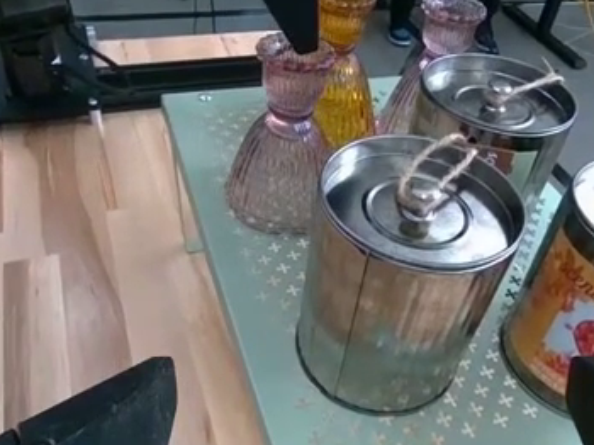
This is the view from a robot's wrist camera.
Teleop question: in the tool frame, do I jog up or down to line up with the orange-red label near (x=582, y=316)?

For pointing at the orange-red label near (x=582, y=316), the required vertical shift in the gripper's own frame is down.

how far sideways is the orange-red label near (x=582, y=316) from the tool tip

In the left-right direction, the orange-red label near (x=582, y=316) is displaced from the claw by 0.087 m right.

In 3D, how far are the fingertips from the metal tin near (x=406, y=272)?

Straight-line range from the fingertips to the metal tin near (x=406, y=272): 0.073 m.

